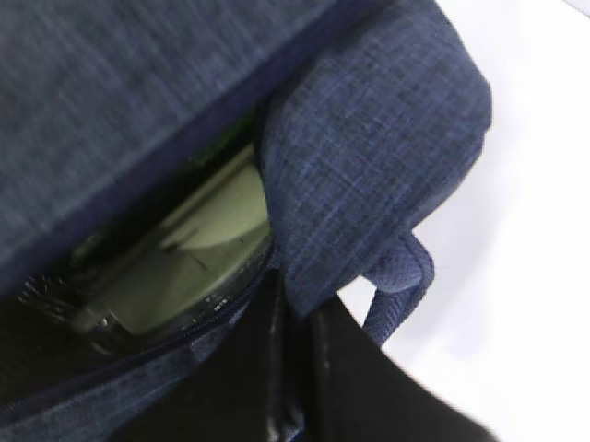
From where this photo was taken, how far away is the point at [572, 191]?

32.8 cm

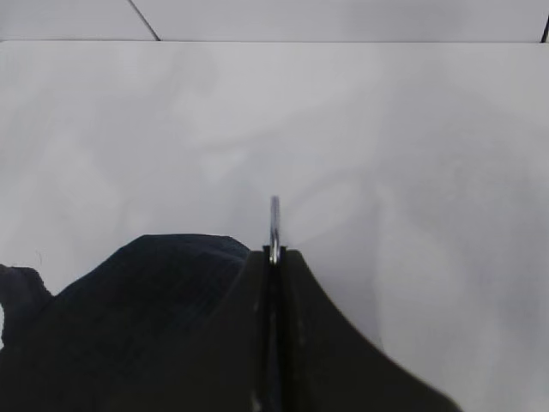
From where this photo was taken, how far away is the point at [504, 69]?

34.9 cm

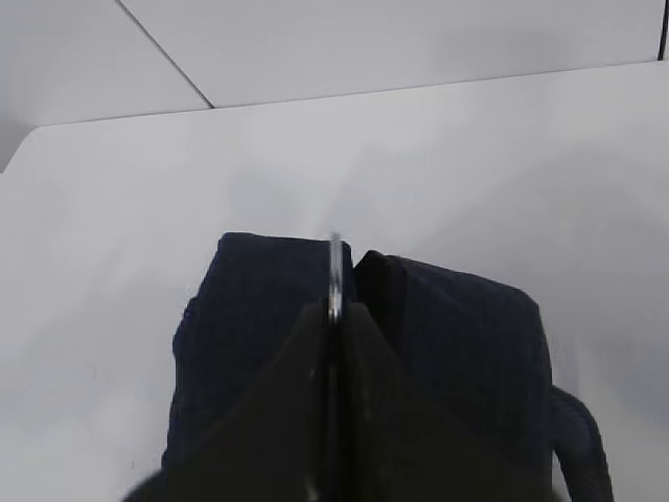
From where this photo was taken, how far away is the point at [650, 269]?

29.7 cm

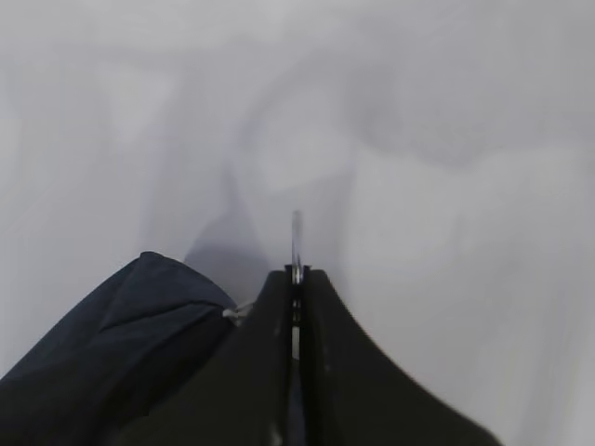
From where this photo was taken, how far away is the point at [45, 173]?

29.9 cm

